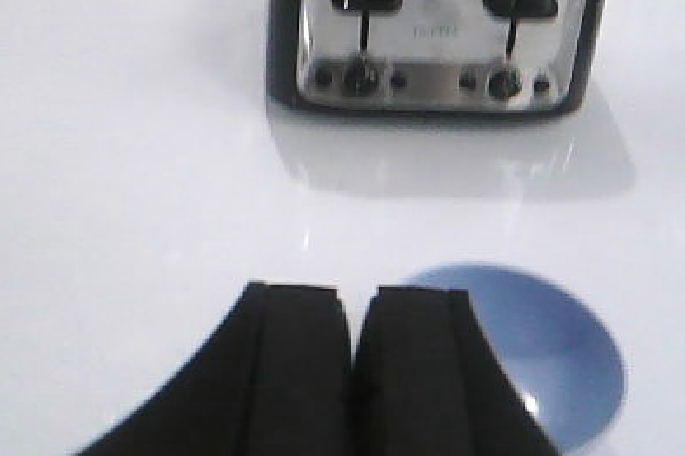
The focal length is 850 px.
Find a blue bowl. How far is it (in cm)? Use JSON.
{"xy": [555, 350], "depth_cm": 49.1}
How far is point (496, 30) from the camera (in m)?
0.656
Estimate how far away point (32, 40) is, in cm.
79.1
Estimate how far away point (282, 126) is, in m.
0.698
